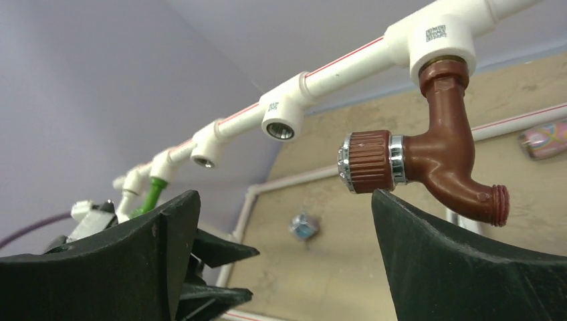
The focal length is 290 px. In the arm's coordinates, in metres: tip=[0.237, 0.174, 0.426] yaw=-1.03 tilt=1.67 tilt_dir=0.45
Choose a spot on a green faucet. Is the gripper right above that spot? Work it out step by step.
Green faucet: at (150, 195)
Going straight down, the gripper lands: below the image
Gap right in the image: about -0.325 m
Gap up in the image: about 0.203 m
Image right, in the arm's axes = (cos(yaw), sin(yaw)) = (cos(-1.03), sin(-1.03)) = (0.515, -0.857)
Image up, in the arm's axes = (-sin(yaw), cos(yaw)) = (0.857, 0.515)
Move = gap right * image right + gap up * image up = -0.325 * (0.515, -0.857) + 0.203 * (0.857, 0.515) = (0.007, 0.383) m
Target = tip + move = (0.237, 0.174) + (0.007, 0.383) = (0.244, 0.557) m
Distance to move = sqrt(0.007^2 + 0.383^2) = 0.383 m
Lined up (within 0.02 m)? 0.383 >= 0.02, so no
